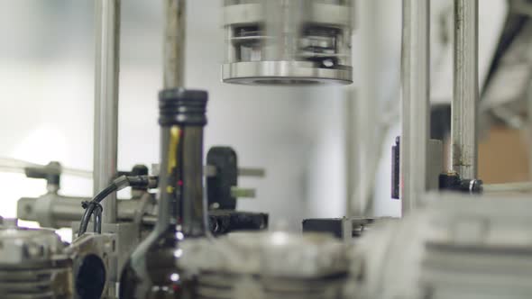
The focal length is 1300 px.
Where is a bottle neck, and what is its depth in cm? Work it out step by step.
Location: (181, 181)
Edges: (180, 126), (185, 236)
Size in pixels = √((185 − 180)² + (236 − 126)²) = 110 px
True size ≈ 7.1 cm
Distance = focal length × true size ÷ size in pixels = 1300 × 7.1 ÷ 110 = 83.9 cm
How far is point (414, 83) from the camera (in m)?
1.050
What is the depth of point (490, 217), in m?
0.721
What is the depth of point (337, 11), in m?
1.108
